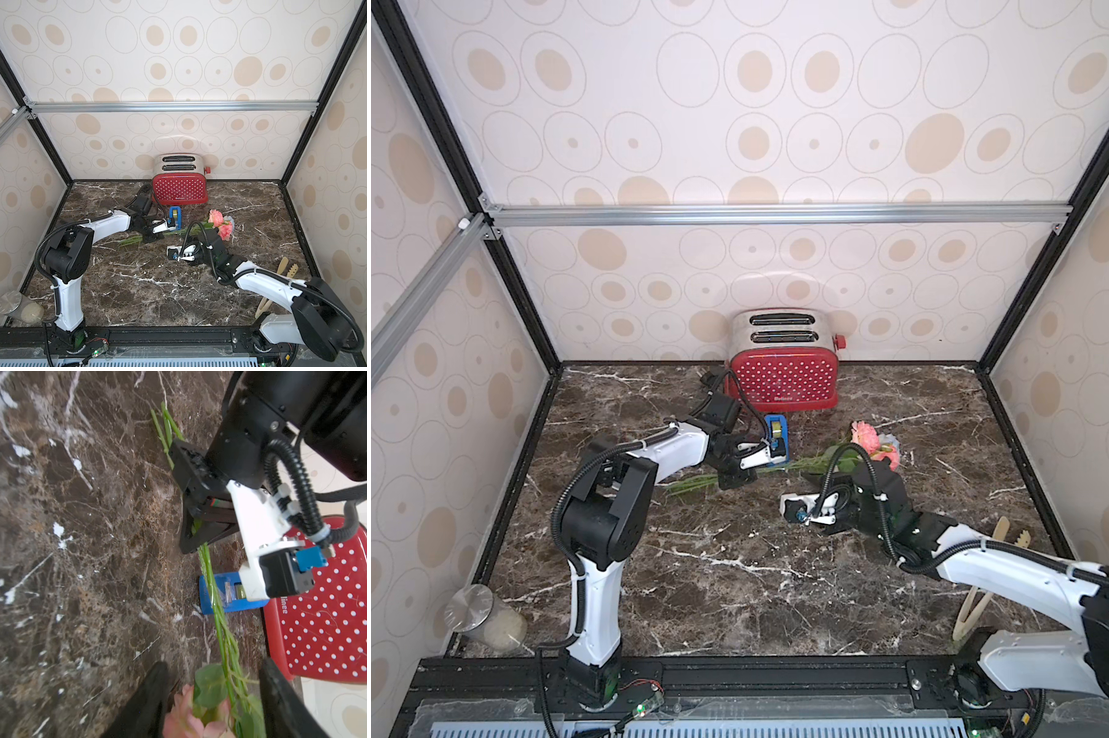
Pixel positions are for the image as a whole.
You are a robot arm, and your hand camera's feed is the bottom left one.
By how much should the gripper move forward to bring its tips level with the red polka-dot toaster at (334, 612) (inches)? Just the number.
7.2

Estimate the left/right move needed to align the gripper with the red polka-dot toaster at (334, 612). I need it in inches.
right by 7.2

